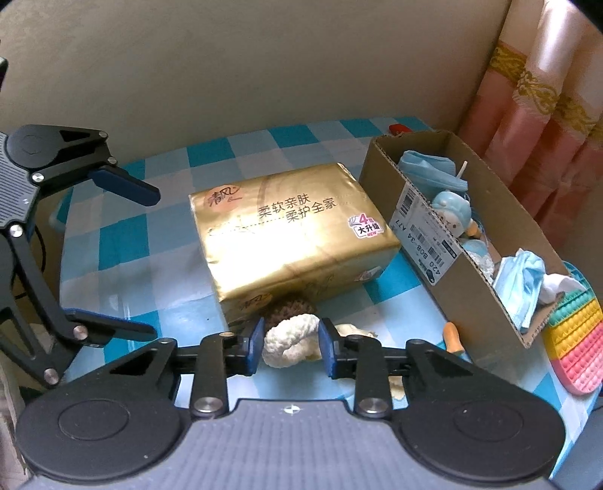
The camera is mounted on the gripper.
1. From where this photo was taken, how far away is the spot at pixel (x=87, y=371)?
Approx. 169 millimetres
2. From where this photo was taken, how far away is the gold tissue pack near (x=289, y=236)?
Approx. 182 millimetres
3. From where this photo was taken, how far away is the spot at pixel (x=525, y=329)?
Approx. 162 millimetres
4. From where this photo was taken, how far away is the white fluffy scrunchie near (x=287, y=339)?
Approx. 135 millimetres
